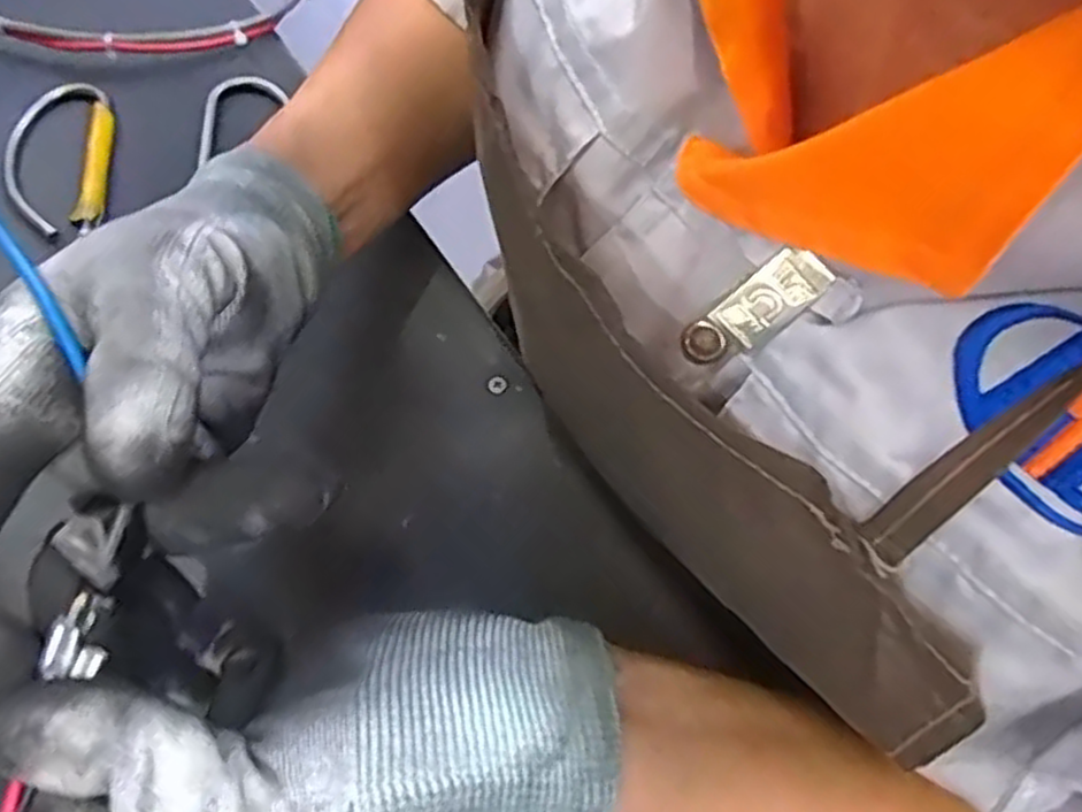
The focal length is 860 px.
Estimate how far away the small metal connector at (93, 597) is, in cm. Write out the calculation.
Endpoints: (98, 498), (62, 680)
Real span ~ 4.4 cm
Span in pixels = sqrt((98 - 62)**2 + (680 - 498)**2) = 186 px
Distance = focal length * real span / span in pixels = 860 * 4.4 / 186 = 20.3 cm
